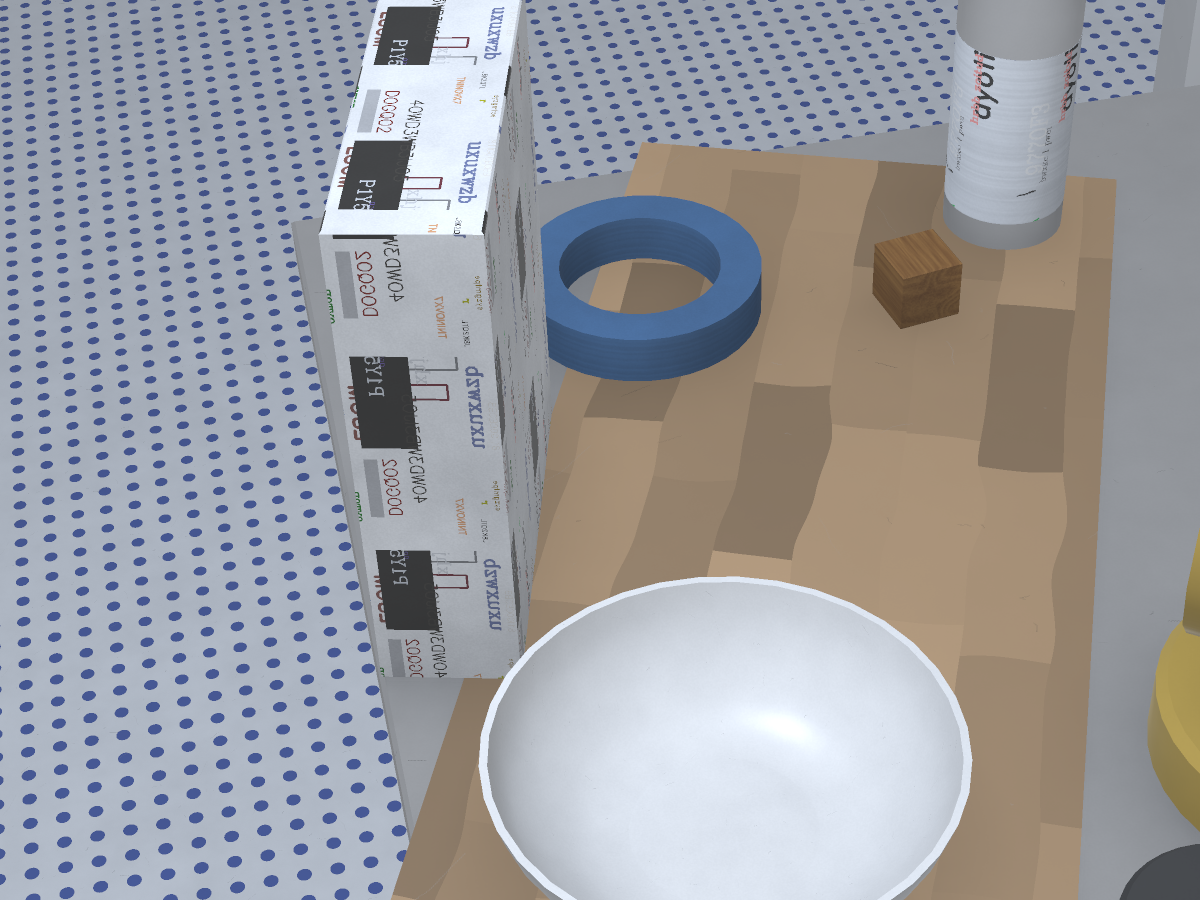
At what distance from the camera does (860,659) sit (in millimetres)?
874

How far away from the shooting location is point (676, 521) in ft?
3.23

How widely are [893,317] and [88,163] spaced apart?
185.9 centimetres

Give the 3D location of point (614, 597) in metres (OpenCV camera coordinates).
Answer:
(0.006, 0.056, 0.881)

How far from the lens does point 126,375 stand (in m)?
2.45

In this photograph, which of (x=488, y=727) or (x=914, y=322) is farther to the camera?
(x=914, y=322)

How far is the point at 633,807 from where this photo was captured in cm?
86.1

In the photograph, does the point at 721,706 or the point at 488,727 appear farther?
the point at 721,706

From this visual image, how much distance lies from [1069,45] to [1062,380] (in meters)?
0.15

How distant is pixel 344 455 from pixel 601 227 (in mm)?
179

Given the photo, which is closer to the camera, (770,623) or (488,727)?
(488,727)

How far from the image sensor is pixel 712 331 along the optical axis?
1051 millimetres

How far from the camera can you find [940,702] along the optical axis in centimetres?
84.0

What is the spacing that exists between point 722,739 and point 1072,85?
0.38 m

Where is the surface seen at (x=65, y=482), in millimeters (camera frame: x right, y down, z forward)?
(-537, 33, 2323)

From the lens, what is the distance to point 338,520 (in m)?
2.27

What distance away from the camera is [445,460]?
84.4cm
